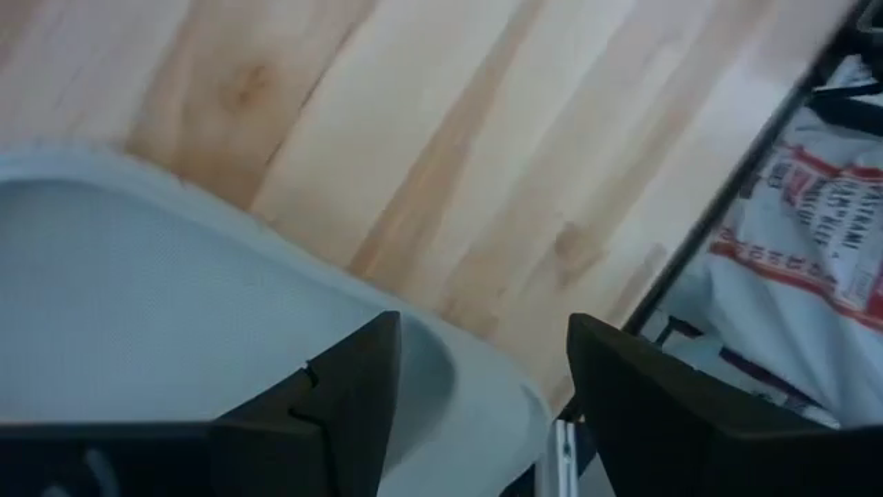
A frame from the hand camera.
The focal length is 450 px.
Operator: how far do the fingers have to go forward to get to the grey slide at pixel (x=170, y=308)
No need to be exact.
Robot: 0.02m
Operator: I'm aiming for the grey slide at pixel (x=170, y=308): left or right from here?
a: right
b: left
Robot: b
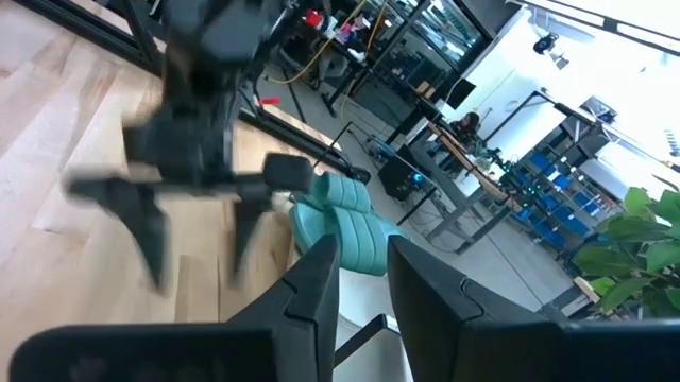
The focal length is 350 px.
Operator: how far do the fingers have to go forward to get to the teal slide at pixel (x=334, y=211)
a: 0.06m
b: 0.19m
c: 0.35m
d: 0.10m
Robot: c
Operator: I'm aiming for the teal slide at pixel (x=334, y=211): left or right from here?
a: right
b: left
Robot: b
